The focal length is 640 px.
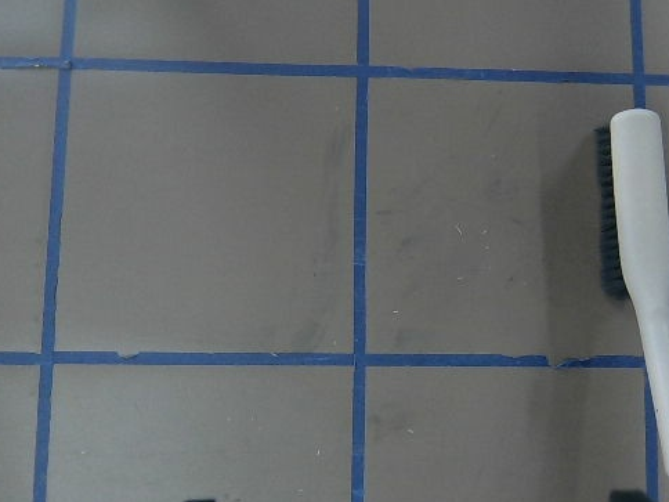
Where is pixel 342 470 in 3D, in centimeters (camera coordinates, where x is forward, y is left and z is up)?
(49.8, -0.6, -17.3)

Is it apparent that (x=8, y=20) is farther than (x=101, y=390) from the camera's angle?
Yes

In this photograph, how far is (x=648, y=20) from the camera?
21.46 inches

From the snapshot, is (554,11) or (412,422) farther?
(554,11)

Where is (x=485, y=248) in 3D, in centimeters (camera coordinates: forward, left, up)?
(52.0, -12.4, 0.2)

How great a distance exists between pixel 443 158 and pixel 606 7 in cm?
19.4

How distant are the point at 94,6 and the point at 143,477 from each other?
382 mm

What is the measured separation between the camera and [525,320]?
1.685ft

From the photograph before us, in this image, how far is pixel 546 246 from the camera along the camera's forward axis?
521 mm

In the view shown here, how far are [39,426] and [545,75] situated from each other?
49.6 cm

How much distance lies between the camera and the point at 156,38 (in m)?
0.539

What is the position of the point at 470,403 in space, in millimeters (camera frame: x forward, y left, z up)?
(505, -109, -122)

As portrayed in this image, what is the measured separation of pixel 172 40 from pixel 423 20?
20.9 cm

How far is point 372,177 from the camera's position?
52.7cm

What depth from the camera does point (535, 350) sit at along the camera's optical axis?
1.674ft

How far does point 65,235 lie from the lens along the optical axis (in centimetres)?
51.8

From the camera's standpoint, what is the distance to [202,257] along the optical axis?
0.517 metres

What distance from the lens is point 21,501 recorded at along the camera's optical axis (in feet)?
1.616

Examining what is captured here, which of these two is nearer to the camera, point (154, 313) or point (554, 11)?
point (154, 313)

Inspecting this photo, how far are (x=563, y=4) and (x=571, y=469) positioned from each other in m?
0.386

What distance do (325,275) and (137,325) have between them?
153mm
